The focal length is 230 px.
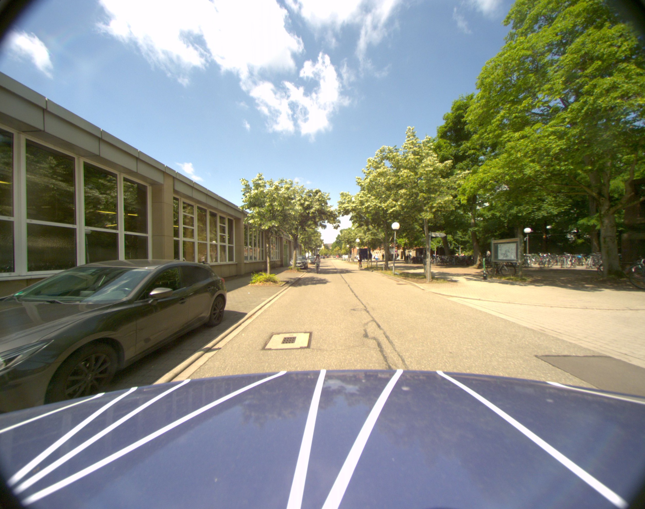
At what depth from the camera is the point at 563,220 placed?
35.1 metres

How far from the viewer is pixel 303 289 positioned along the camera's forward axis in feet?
37.7

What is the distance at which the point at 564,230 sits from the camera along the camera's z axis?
35639mm

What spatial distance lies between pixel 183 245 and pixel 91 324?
9.10 m

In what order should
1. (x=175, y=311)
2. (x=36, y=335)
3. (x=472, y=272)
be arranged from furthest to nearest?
(x=472, y=272) → (x=175, y=311) → (x=36, y=335)

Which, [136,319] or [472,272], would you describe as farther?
[472,272]

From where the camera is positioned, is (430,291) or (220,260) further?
(220,260)

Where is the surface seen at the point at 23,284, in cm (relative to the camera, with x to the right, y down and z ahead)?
(-649, 59, 489)

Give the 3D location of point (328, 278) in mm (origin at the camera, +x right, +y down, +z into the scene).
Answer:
(308, 1582, 16552)

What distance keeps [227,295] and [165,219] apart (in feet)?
12.2

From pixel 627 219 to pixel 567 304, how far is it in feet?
29.0

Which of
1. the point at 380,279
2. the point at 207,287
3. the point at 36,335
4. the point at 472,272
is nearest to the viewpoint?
the point at 36,335

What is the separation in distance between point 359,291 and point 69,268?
9.97m

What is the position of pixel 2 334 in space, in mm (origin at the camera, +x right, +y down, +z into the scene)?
(-3044, 733, 2145)

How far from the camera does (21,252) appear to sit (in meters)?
4.83

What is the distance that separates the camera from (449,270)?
20.0 meters

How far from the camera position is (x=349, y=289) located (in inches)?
450

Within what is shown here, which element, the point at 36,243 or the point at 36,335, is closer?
the point at 36,335

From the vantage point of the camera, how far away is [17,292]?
4.69 m

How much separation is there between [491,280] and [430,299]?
6.79 metres

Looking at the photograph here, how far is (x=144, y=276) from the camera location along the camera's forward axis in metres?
3.46

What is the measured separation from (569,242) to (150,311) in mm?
56353

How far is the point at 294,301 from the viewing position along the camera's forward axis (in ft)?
27.9
